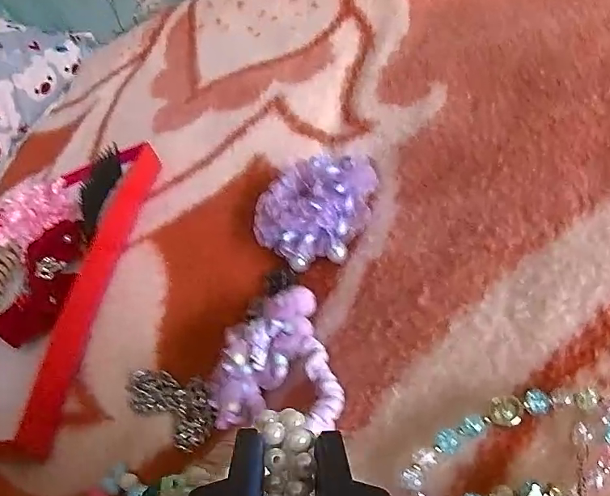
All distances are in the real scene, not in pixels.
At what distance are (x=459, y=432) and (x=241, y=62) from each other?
1.436 ft

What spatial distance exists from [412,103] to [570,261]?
20.1 cm

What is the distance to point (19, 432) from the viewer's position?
22.6 cm

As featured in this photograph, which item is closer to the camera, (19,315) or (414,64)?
(19,315)

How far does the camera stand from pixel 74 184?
453 mm

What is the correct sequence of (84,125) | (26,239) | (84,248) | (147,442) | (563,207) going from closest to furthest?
1. (563,207)
2. (147,442)
3. (84,248)
4. (26,239)
5. (84,125)

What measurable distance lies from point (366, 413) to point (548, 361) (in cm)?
7.2

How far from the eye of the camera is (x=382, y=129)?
35.5cm

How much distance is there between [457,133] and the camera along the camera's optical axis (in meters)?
0.31

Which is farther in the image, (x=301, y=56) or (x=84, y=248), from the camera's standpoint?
(x=301, y=56)

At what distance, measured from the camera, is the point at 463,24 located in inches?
14.91

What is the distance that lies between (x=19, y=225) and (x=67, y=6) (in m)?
0.45

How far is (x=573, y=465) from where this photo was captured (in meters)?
0.13

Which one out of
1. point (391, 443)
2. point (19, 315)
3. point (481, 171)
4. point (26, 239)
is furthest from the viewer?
point (26, 239)

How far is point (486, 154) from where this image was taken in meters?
0.27

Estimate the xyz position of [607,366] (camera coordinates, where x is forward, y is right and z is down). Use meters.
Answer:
(0.150, 0.108, 0.038)

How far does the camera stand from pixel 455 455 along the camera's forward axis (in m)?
0.15

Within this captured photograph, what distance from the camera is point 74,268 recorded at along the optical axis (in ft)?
1.20

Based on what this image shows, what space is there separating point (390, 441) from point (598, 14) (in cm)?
34.8

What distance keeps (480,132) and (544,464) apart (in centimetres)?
21.5

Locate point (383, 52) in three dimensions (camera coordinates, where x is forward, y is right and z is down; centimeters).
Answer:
(41.4, 7.0, -17.3)

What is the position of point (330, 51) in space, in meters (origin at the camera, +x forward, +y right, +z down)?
(0.443, 0.025, -0.185)

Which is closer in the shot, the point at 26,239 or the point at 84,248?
the point at 84,248
